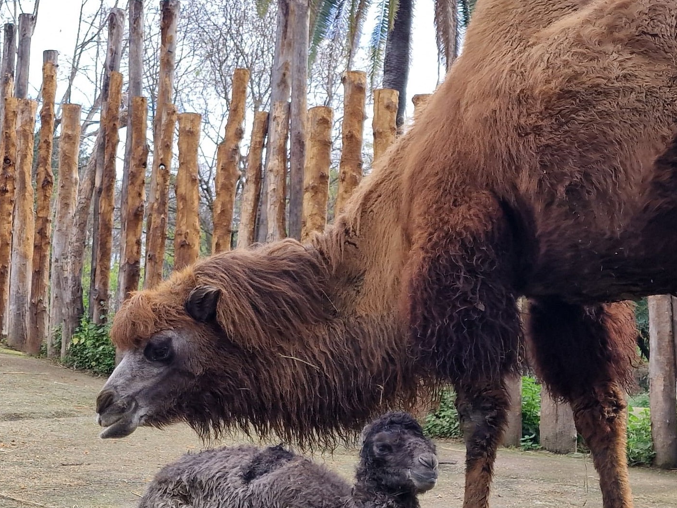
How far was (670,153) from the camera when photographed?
3.85 meters

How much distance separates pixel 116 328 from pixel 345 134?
547cm

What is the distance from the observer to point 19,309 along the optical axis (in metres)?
13.1

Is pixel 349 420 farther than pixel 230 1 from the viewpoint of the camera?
No

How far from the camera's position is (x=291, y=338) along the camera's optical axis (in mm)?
4726

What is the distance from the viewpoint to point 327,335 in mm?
4734

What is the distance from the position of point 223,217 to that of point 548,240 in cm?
712

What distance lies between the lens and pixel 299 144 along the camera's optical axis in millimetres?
10914

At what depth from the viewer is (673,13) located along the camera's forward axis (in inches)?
159

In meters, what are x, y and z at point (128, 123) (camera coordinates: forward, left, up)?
(12.40, 2.29, 1.43)

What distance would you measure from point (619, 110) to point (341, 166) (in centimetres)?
637

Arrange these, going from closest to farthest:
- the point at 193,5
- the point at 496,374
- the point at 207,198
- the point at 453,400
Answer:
the point at 496,374, the point at 453,400, the point at 207,198, the point at 193,5

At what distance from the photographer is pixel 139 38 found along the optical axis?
12.8 metres

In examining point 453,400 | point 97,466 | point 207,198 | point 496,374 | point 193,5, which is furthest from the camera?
point 193,5

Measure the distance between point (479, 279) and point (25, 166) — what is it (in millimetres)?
9990

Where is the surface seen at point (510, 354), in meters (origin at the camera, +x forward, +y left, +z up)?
(4.32, -0.69, -0.40)

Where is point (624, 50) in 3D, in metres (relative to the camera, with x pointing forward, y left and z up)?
(4.06, -1.08, 0.77)

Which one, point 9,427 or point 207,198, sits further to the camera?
point 207,198

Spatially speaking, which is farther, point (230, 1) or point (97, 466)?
point (230, 1)

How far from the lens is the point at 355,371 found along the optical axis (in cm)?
467

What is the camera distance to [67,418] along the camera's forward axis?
8872 mm

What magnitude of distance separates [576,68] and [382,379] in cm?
152

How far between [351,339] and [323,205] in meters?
5.76
